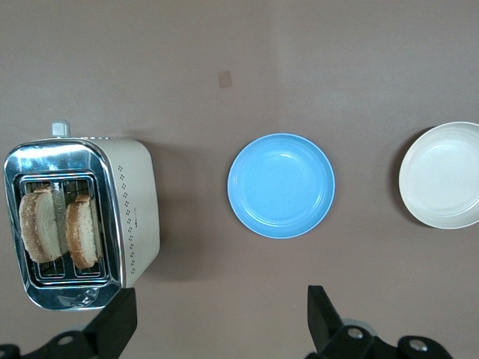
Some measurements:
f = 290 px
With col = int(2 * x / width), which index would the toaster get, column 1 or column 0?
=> Column 0
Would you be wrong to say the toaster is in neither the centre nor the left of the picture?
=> Yes
